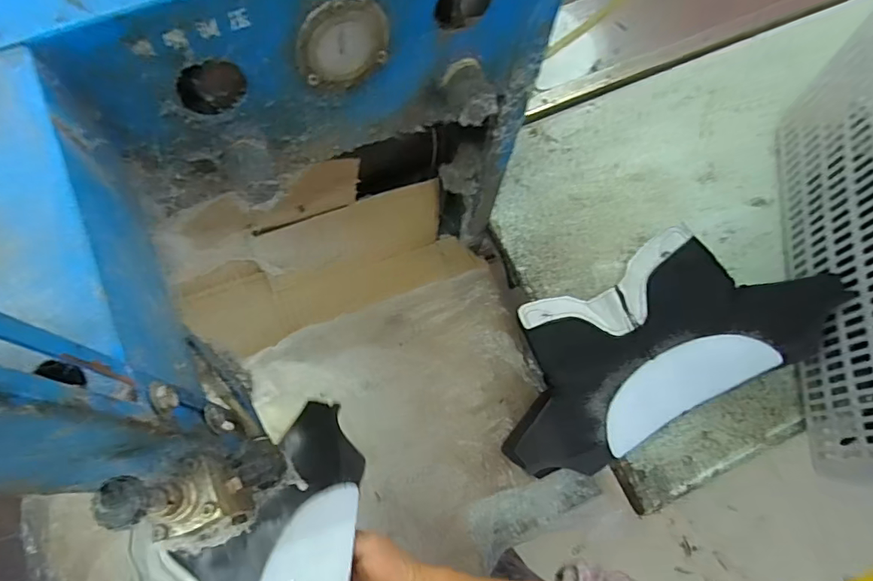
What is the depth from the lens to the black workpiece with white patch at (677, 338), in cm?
56.1
